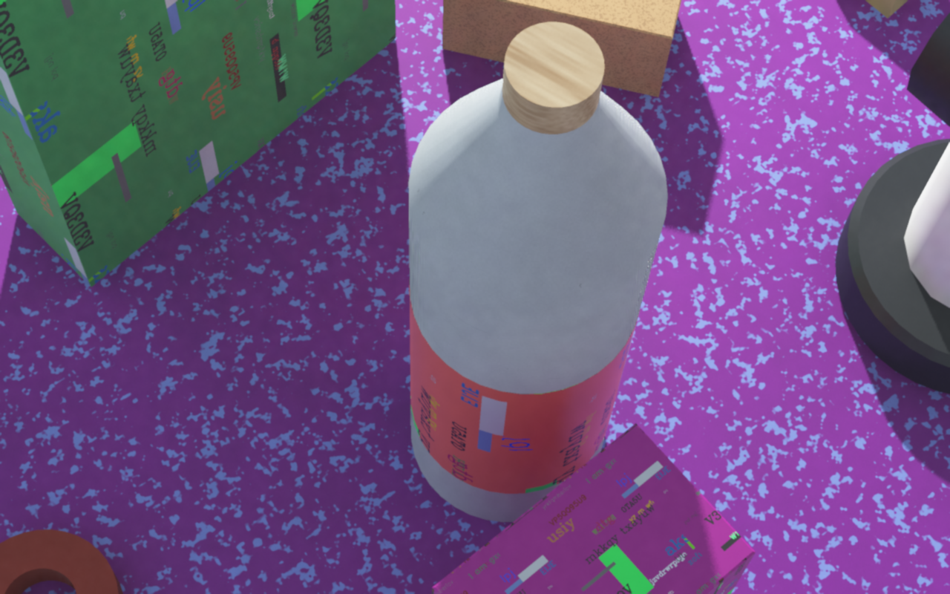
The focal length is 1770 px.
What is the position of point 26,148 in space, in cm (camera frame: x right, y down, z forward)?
(-18.5, -6.1, 73.2)

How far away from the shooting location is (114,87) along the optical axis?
2.389 feet

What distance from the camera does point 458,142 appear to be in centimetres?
57.3

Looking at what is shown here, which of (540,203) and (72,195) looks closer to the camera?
(540,203)

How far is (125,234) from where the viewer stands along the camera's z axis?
2.706 ft

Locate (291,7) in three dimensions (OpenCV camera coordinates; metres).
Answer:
(-0.082, -0.129, 0.794)

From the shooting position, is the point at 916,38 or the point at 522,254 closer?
the point at 522,254

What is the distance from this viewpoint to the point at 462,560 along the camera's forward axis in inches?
30.94

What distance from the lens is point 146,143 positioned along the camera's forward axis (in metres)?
0.78

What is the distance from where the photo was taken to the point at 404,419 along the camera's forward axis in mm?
813

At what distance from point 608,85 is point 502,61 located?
5.5 cm

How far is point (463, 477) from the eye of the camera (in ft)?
2.48

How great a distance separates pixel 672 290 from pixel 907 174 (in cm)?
12.3

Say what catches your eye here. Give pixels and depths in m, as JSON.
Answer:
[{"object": "bottle", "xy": [526, 273], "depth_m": 0.575}]

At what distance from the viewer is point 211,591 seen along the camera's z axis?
0.78m

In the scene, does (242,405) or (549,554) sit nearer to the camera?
(549,554)

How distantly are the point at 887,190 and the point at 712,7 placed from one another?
147mm

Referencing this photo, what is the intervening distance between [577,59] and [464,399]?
18.5 cm
